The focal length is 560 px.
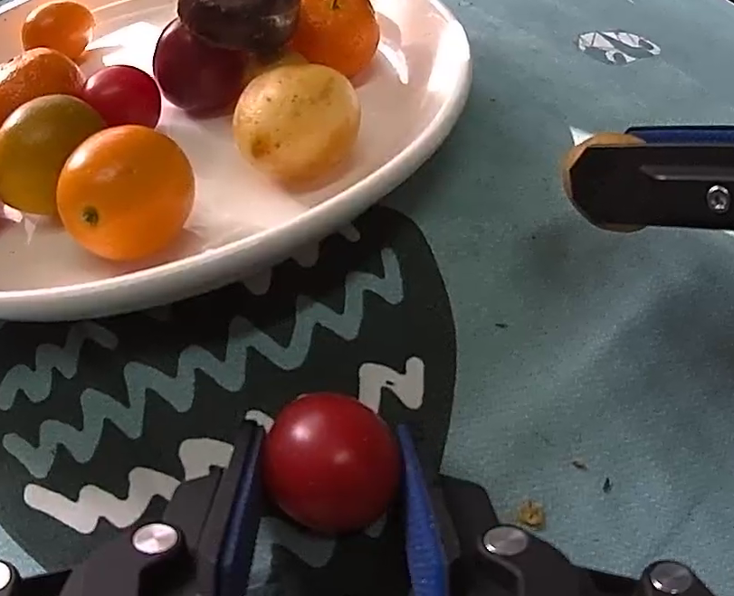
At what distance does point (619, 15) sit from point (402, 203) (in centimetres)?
21.8

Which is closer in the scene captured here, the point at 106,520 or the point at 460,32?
the point at 106,520

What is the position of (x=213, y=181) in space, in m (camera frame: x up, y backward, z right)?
(0.039, -0.176, -0.051)

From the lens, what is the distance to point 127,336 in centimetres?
14.3

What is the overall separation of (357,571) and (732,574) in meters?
0.096

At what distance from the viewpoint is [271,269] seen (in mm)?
157

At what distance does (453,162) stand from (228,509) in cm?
14.4

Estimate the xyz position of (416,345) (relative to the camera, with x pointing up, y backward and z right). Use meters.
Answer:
(-0.013, -0.150, 0.014)

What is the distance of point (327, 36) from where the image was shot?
189 mm

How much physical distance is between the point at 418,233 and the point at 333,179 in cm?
3.2

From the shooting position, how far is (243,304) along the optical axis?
153mm

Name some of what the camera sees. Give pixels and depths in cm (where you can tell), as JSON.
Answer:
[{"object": "plate", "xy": [417, 118]}, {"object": "desk", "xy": [643, 407], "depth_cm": 13.6}, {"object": "tomato", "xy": [330, 462], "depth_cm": 10.4}]

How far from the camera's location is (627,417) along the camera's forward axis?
13.5 cm

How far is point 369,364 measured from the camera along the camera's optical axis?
0.478 feet

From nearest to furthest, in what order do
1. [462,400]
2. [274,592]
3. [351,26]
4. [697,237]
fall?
1. [274,592]
2. [462,400]
3. [697,237]
4. [351,26]

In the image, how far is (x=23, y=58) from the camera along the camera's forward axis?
0.163 metres

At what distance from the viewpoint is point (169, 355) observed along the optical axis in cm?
14.1

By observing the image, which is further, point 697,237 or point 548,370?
point 697,237
